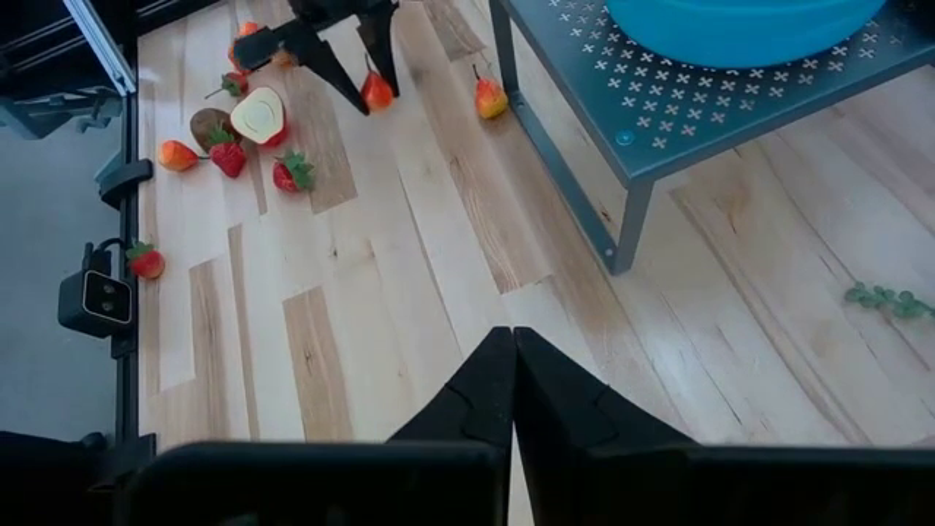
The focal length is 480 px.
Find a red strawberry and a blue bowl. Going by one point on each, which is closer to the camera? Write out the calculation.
Red strawberry: at (294, 173), depth ≈ 43.7 cm
Blue bowl: at (712, 34), depth ≈ 21.6 cm
Depths: 21.6 < 43.7
Closer: blue bowl
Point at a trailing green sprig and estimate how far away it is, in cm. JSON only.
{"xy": [874, 298], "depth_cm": 30.8}
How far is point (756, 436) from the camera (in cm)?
29.5
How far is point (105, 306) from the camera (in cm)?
40.6
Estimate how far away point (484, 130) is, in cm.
44.4
